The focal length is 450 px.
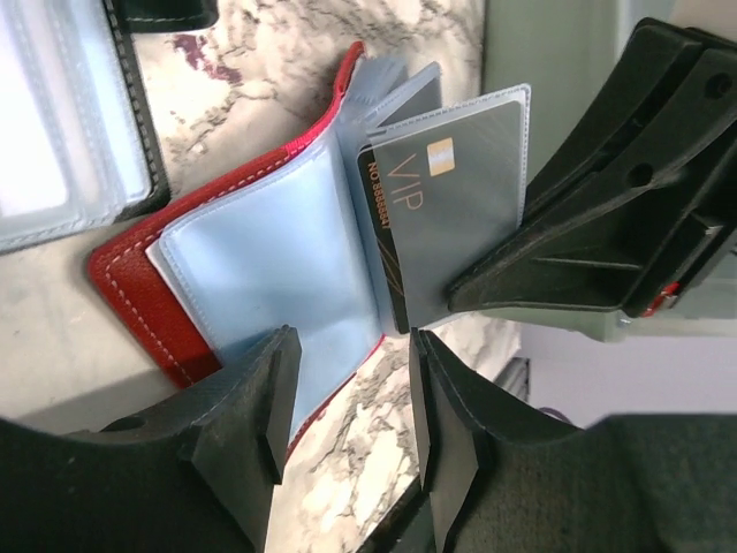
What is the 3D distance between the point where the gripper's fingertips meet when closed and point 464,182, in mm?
64

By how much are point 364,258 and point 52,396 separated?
10.0 centimetres

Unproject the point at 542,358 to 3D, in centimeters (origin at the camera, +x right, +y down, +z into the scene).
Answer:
(26.2, 11.8, 69.1)

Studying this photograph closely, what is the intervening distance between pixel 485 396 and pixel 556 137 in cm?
33.1

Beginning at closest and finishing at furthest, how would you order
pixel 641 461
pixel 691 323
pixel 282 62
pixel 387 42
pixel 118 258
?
pixel 641 461
pixel 118 258
pixel 282 62
pixel 387 42
pixel 691 323

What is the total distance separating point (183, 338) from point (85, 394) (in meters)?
0.026

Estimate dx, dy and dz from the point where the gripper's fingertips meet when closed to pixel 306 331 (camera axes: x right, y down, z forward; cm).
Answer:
(-1.6, -0.2, 0.6)

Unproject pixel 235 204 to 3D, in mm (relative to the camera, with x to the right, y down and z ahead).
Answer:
(-36, -20, 119)

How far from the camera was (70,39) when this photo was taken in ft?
0.286

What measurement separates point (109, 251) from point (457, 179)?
10.3 cm

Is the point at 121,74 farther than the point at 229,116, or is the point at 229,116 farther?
the point at 229,116

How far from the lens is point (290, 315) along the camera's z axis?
148mm

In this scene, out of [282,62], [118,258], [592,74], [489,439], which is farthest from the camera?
[592,74]

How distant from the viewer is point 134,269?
0.345 feet

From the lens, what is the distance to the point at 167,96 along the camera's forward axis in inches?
4.68

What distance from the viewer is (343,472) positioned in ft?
0.697

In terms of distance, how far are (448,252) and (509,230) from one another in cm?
2.6

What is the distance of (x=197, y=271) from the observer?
0.117 meters

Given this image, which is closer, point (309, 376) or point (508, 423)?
point (508, 423)

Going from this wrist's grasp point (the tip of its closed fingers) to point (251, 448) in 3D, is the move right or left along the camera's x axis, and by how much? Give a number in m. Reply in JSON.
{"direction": "left", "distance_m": 0.018}

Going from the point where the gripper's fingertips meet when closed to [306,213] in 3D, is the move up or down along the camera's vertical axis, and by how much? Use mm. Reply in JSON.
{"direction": "up", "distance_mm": 39}

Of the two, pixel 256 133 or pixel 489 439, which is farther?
pixel 256 133

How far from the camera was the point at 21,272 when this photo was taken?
90 mm

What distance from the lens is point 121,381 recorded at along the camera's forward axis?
0.363 ft

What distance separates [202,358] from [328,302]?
1.84 inches

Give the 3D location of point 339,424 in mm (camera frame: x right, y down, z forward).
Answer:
(-15, 65, 207)

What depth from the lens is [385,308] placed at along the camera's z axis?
17.7 cm
